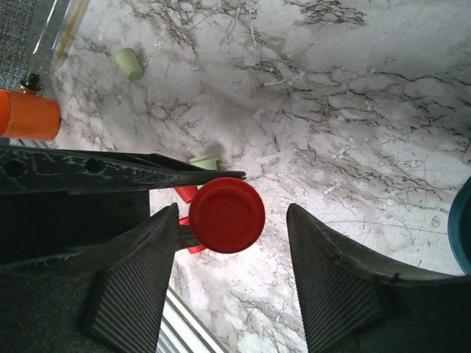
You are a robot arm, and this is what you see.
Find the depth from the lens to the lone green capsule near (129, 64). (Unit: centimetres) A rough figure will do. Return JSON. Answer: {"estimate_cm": 41}
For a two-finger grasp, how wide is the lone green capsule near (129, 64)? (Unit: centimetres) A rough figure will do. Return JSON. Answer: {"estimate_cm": 3}
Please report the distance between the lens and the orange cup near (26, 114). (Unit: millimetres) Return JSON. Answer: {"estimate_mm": 499}
